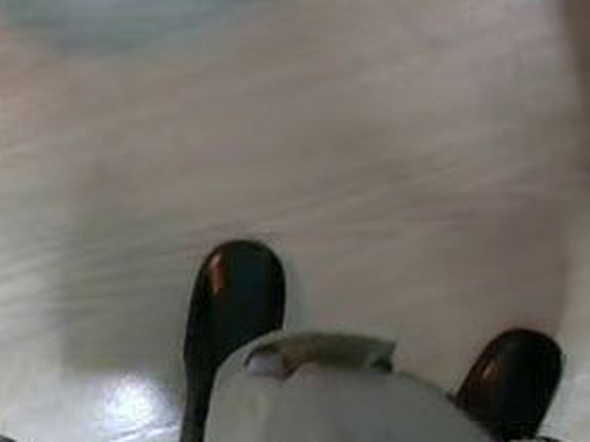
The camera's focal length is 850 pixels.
the spot at pixel (426, 5) distance to camera = 0.619 meters
the spot at pixel (418, 53) depth from viewpoint = 0.618 meters
the spot at pixel (76, 395) range from camera = 0.611 meters
the spot at pixel (126, 253) distance from lens = 0.619 meters
the spot at pixel (182, 320) distance to camera = 0.633 meters
distance from camera to the spot at pixel (3, 53) = 0.582 meters
the spot at pixel (182, 320) to the spot at pixel (426, 5) dist = 0.281 meters
estimated depth of the spot at pixel (7, 140) = 0.595 meters
